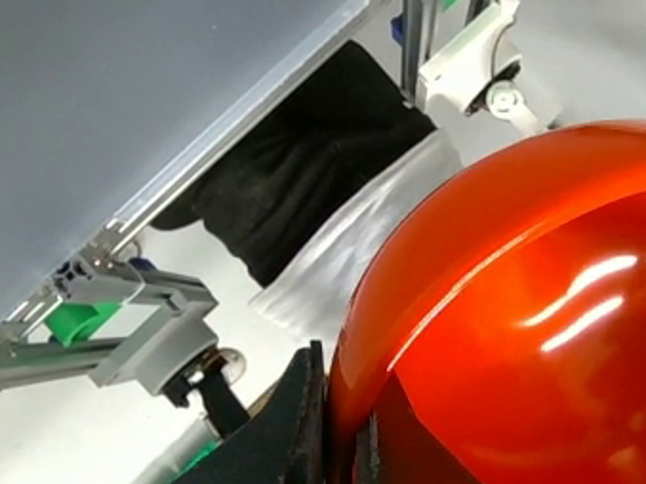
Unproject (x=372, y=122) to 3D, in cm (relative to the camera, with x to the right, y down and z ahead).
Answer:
(7.2, -16.9, 106.9)

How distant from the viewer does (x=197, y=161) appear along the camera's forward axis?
68.7 centimetres

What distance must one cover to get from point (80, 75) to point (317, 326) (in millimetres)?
598

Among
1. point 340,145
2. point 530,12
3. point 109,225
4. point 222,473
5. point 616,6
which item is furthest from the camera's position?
point 530,12

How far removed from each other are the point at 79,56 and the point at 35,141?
0.068m

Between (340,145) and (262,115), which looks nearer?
(262,115)

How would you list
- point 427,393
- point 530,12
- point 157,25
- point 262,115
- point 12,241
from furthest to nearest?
1. point 530,12
2. point 262,115
3. point 12,241
4. point 157,25
5. point 427,393

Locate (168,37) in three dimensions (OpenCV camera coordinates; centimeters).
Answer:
(-9.5, -12.7, 47.9)

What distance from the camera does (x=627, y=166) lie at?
102mm

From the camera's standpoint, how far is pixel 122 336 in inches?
36.01

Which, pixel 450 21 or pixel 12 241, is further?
pixel 450 21

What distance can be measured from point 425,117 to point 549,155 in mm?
979

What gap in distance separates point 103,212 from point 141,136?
0.092m

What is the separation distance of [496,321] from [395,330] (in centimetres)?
6.9

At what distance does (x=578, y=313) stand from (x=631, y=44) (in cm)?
140.4

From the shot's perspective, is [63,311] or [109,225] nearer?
[109,225]

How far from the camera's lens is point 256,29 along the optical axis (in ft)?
1.832

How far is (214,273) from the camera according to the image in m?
1.501

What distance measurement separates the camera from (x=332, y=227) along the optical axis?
3.043 feet

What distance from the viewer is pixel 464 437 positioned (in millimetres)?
167

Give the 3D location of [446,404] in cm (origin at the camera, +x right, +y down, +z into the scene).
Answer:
(2.8, 3.7, 16.5)

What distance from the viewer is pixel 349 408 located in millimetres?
106

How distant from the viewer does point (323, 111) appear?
3.466 ft
